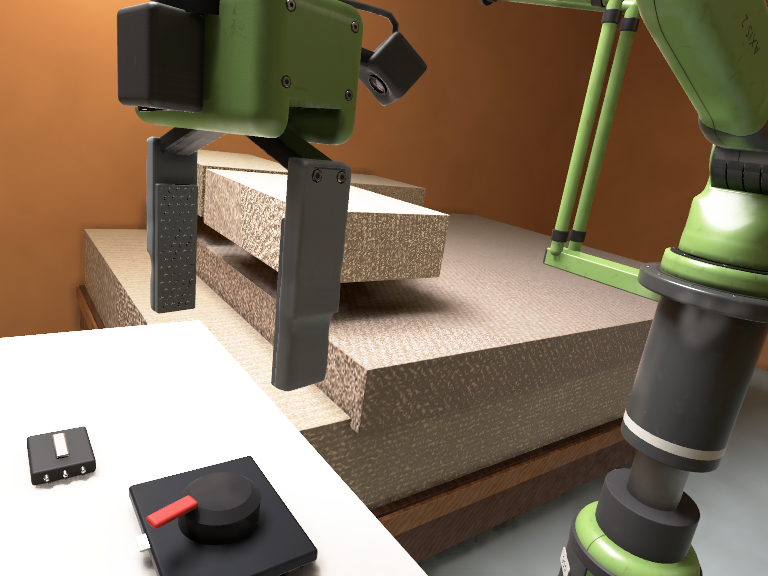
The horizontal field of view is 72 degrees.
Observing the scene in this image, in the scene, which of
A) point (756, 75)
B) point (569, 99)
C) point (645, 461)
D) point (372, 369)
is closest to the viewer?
point (756, 75)

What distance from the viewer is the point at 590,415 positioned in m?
1.65

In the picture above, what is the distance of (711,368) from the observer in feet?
1.86

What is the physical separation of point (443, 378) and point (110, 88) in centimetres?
186.2

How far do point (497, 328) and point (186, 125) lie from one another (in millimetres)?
1180

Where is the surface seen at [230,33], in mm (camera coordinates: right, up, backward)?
(-55, 91, -189)

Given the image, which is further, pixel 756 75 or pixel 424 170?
pixel 424 170

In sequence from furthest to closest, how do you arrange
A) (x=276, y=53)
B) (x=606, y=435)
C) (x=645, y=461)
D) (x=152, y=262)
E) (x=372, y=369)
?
(x=606, y=435), (x=372, y=369), (x=645, y=461), (x=152, y=262), (x=276, y=53)

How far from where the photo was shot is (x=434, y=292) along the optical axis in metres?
1.57

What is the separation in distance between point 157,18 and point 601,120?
696mm

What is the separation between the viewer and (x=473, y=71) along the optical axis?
316.6 cm

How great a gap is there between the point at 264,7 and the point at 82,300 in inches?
89.96

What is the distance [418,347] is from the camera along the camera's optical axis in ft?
3.73

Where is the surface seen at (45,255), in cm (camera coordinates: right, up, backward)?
(-138.9, 13.3, -216.5)

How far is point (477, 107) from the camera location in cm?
327.1

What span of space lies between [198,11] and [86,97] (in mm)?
2282

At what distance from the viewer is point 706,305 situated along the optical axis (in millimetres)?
534

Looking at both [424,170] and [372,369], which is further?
[424,170]

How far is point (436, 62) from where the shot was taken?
2991 mm

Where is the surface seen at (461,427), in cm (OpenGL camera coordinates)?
(18.7, -33.6, -127.2)

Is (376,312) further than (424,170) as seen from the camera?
No

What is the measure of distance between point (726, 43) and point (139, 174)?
2.31m

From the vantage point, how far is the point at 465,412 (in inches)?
49.70
